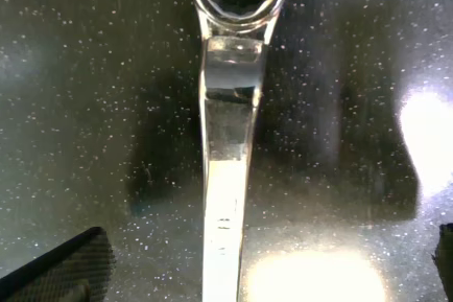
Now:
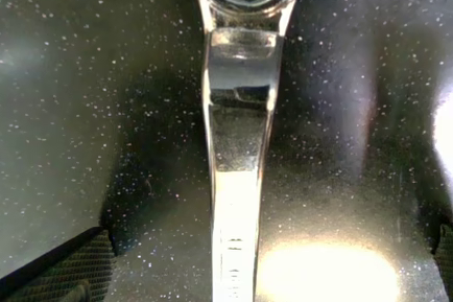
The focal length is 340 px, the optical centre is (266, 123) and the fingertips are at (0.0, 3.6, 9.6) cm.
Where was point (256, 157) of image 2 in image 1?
[244, 145]
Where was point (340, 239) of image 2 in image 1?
[318, 226]
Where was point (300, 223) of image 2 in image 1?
[282, 210]
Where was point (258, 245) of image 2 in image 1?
[244, 229]
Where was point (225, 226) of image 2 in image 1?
[216, 208]
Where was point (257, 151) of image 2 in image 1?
[244, 139]
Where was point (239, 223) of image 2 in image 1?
[228, 204]
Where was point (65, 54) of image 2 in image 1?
[80, 56]
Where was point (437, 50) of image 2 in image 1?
[399, 60]
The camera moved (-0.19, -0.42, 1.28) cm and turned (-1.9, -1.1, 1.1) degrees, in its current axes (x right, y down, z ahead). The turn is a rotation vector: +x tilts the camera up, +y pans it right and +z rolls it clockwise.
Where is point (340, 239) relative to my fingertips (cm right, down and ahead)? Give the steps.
Same point in image 1: (318, 226)
Lens distortion: small
Corrected for the turn = (318, 226) rotated by (1.9, 1.1, -1.1) degrees = (326, 213)
Disparity in y = 213 - 239 = -26 px
Pixels from centre = 213 - 123 = 90 px
Depth = (focal length · move down - pixels from centre · move ahead) / disparity = (340 · (-0.42) - 90 · 1.28) / (-26) = (-142.8 - 115.2) / (-26) = -258 / (-26) = 9.9 cm
Right of the camera = (x - centre x) · depth / focal length = (340 - 266) · 9.9 / 340 = 2.2 cm
Down from the camera = (y - centre y) · depth / focal length = (239 - 123) · 9.9 / 340 = 3.4 cm
From the fingertips = (right, down, depth) - fingertips = (2.2, 3.4, 9.9) - (0.0, 3.6, 9.6) = (2.2, -0.2, 0.3) cm
Between the fingers? maybe
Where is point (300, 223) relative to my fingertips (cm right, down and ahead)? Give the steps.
Same point in image 1: (282, 210)
Lens distortion: small
Corrected for the turn = (282, 210) rotated by (1.9, 1.1, -1.1) degrees = (290, 198)
Disparity in y = 198 - 223 = -25 px
Pixels from centre = 198 - 123 = 75 px
Depth = (focal length · move down - pixels from centre · move ahead) / disparity = (340 · (-0.42) - 75 · 1.28) / (-25) = (-142.8 - 96) / (-25) = -238.8 / (-25) = 9.6 cm
Right of the camera = (x - centre x) · depth / focal length = (300 - 266) · 9.6 / 340 = 1.0 cm
Down from the camera = (y - centre y) · depth / focal length = (223 - 123) · 9.6 / 340 = 2.8 cm
From the fingertips = (right, down, depth) - fingertips = (1.0, 2.8, 9.6) - (0.0, 3.6, 9.6) = (1.0, -0.8, 0.0) cm
Between the fingers? yes
